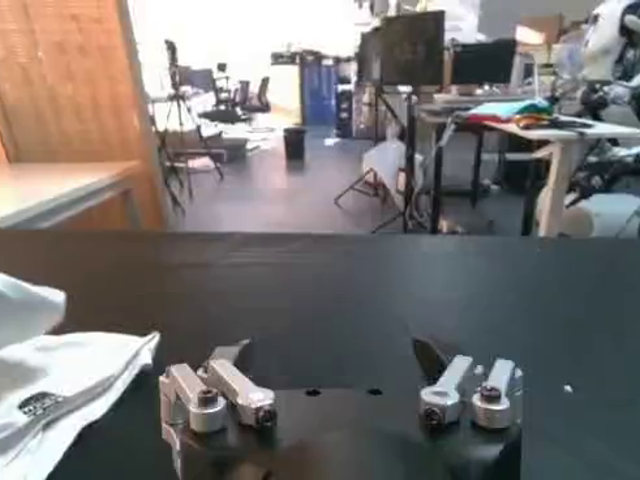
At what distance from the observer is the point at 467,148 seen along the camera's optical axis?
4.55 meters

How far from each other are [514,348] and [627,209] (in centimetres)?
286.2

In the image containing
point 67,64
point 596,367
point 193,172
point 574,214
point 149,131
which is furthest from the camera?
point 193,172

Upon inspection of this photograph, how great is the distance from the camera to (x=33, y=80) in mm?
1393

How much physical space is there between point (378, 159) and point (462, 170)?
1241 millimetres

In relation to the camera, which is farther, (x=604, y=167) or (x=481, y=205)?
(x=481, y=205)

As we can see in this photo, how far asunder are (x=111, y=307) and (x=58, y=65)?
1289 mm

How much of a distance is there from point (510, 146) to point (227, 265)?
3.95 meters

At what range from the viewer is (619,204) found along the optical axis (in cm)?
264.4

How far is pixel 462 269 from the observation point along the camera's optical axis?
510 mm

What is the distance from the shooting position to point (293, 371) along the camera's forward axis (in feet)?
1.15

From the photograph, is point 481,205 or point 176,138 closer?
point 481,205

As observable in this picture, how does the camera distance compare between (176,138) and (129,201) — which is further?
(176,138)

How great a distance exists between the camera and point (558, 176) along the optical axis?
1.60 meters

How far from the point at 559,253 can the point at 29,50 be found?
1623mm

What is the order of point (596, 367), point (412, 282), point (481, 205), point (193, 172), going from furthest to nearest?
point (193, 172), point (481, 205), point (412, 282), point (596, 367)

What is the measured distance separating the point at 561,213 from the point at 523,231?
0.81 m

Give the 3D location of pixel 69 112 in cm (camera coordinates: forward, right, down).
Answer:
(143.9, -86.0, -43.5)

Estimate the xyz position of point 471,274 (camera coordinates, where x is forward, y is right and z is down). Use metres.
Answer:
(0.498, 0.177, 0.040)

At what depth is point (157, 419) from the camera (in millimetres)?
303

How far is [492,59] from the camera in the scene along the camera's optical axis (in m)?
3.95

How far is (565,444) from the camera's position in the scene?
0.27 meters

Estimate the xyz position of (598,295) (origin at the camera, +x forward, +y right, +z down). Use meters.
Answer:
(0.441, 0.290, 0.058)
